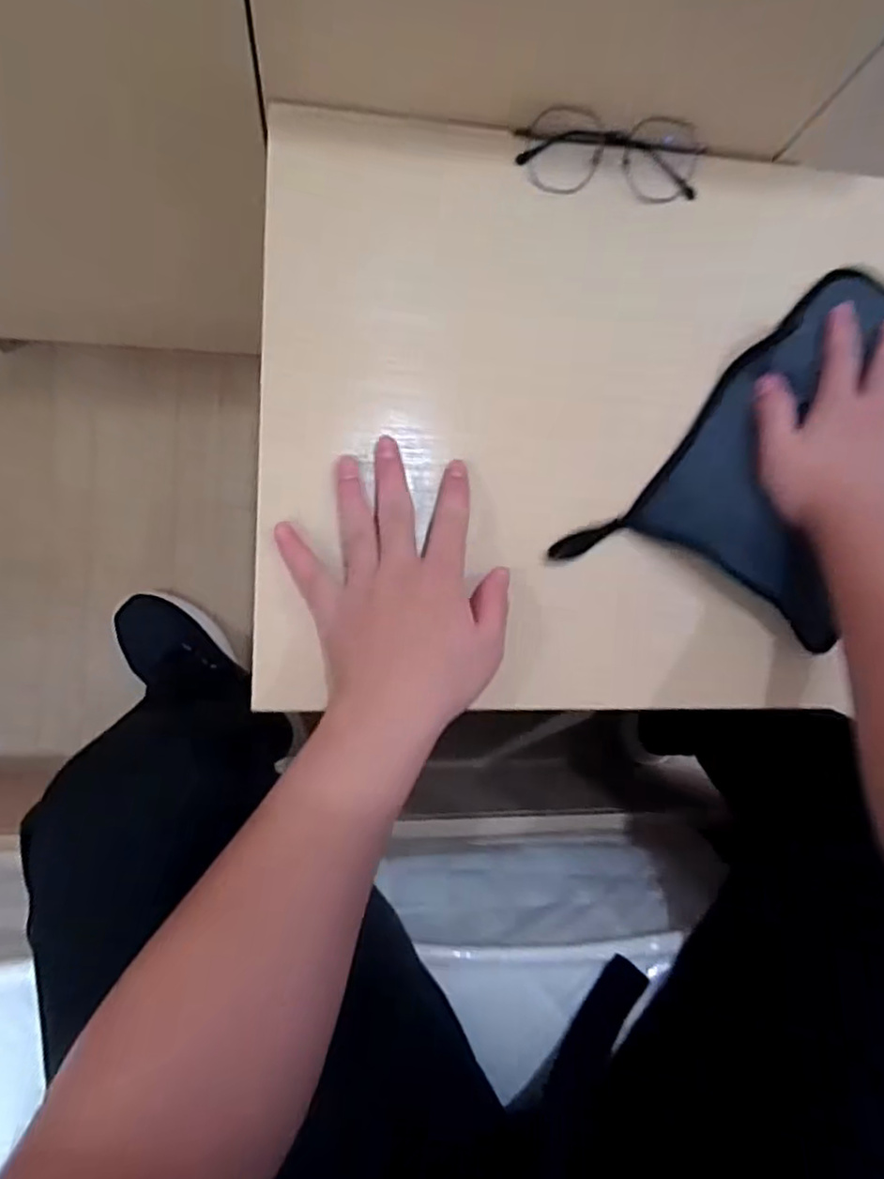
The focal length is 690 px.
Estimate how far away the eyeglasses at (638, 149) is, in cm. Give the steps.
Opposite edges: (513, 132), (704, 152)
Real span: about 13.3 cm
Apparent span = sqrt((704 - 513)^2 + (152 - 132)^2) = 192 px
Depth = focal length * real span / apparent span = 690 * 13.3 / 192 = 47.8 cm
